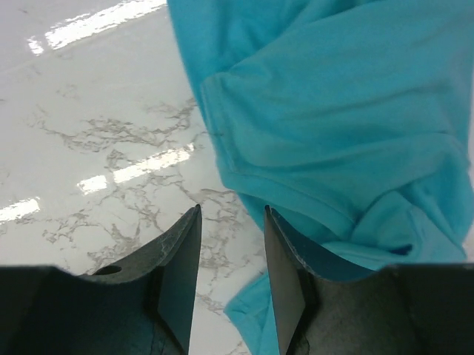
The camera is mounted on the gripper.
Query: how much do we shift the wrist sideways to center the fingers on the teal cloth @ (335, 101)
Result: 2.5 in to the right.
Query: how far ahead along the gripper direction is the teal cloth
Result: ~2.6 in.
